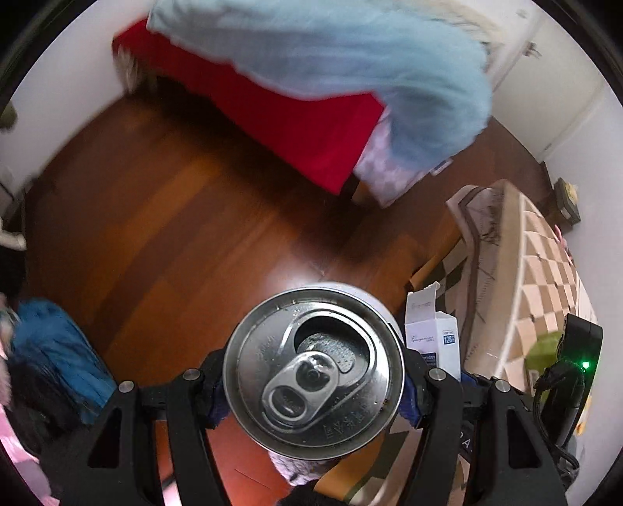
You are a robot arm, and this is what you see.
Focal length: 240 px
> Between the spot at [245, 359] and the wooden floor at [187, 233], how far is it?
Estimated: 681 millimetres.
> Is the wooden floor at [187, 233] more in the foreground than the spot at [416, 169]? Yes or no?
no
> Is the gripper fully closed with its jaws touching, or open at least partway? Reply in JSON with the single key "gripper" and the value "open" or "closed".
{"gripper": "open"}
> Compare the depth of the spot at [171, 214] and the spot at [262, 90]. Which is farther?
That would be the spot at [171, 214].
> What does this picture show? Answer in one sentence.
A wide-angle view looks down on an opened metal drink can between black gripper jaws, in a room with a wooden floor, a bed with red and light blue bedding, and a table with a checked cover.
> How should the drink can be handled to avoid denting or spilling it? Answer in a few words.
Grip gently and keep it upright.
